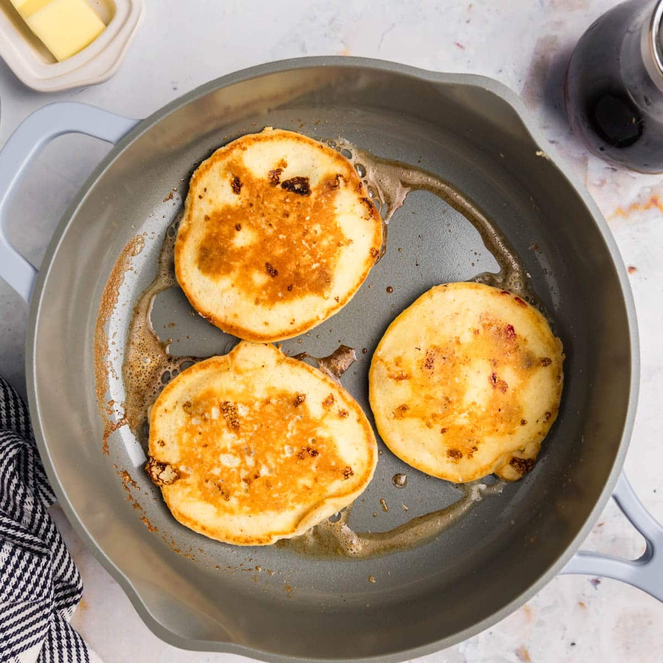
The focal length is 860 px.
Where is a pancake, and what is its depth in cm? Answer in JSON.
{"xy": [257, 446], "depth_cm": 37.8}
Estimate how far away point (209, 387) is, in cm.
37.8
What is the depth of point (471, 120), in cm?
37.0
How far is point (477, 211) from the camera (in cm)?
39.0
